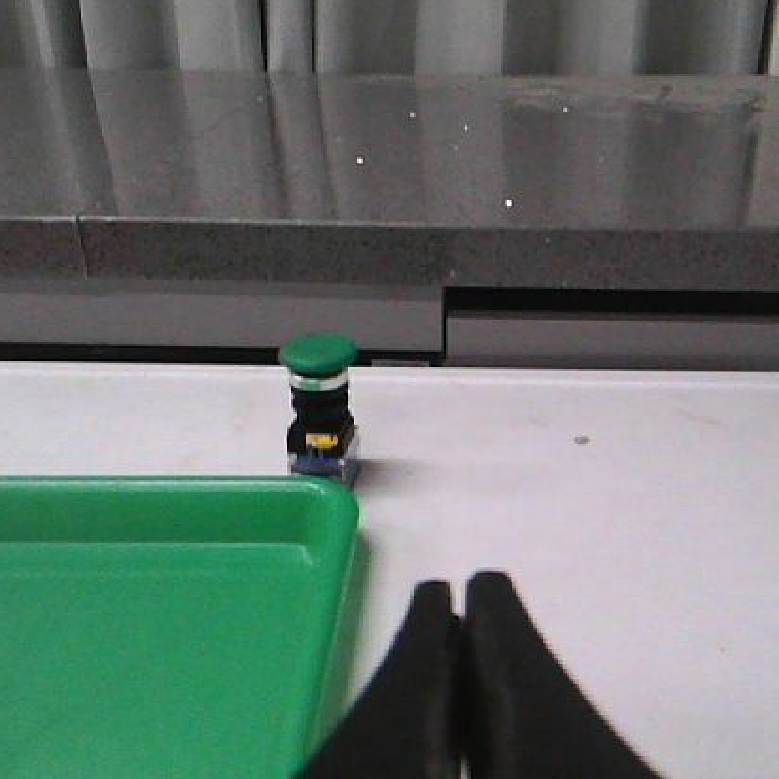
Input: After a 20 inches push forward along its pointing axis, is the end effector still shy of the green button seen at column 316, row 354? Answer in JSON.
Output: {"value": false}
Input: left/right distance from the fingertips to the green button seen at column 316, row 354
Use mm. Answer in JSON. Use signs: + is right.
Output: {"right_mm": -72}
